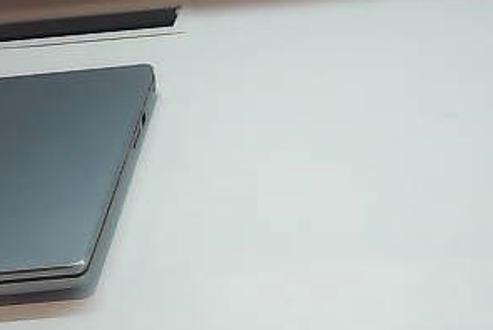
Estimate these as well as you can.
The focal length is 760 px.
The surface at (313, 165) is 0.0 centimetres above the tabletop.
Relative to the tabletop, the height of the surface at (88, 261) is 1.8 centimetres.
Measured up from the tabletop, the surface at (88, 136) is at 2.0 centimetres.
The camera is 23.1 centimetres above the tabletop.
